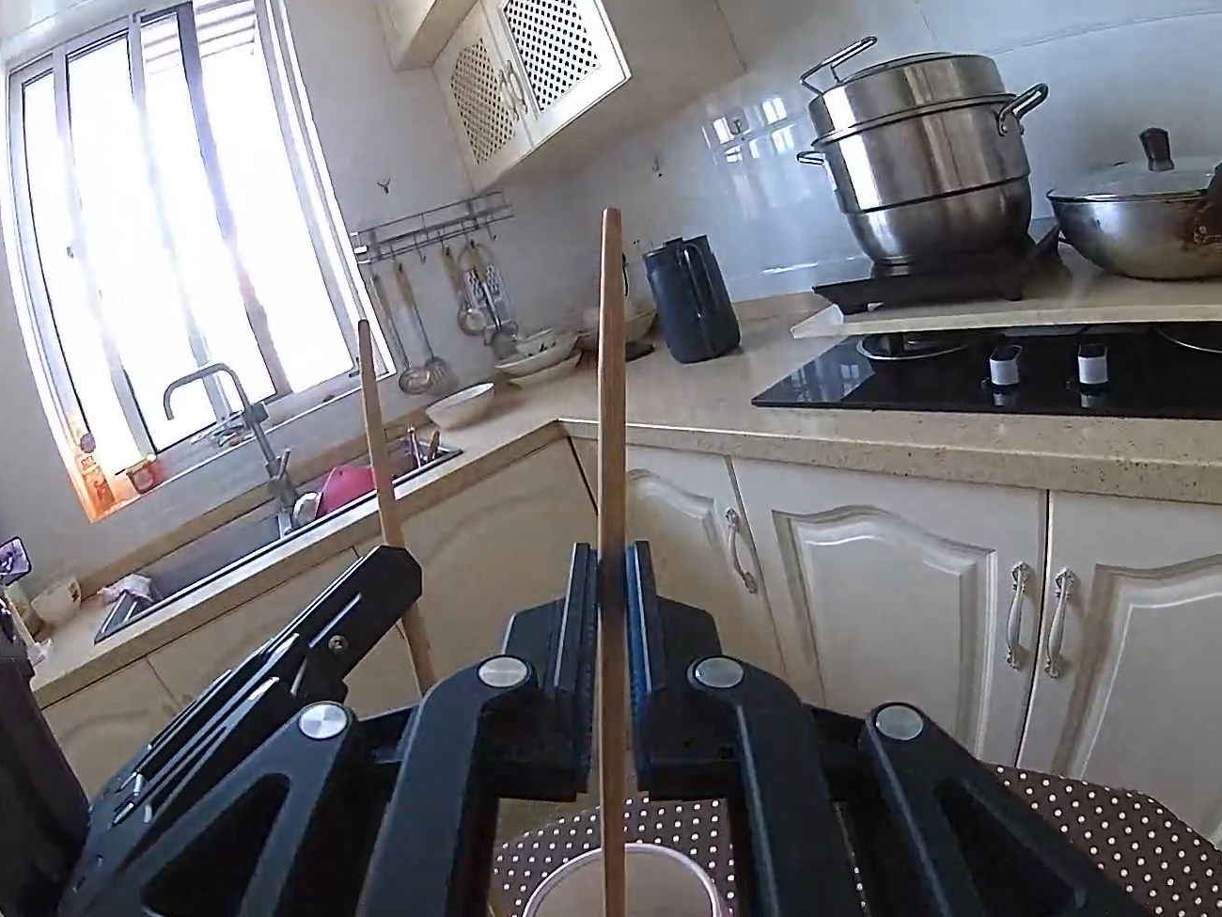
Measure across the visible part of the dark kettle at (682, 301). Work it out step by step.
Actual size ≈ 13.6 cm
Edge pixels: (658, 309), (726, 288)
Size in pixels = √((726 − 658)² + (309 − 288)²) = 71 px
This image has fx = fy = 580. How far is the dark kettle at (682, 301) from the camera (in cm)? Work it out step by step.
Depth = focal length × actual size / size in pixels = 580 × 13.6 / 71 = 111.1 cm
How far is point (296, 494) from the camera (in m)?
1.18
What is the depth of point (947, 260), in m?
0.58
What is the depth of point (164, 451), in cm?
115.6
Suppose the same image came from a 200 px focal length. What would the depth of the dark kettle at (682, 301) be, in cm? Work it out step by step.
Depth = focal length × actual size / size in pixels = 200 × 13.6 / 71 = 38.3 cm
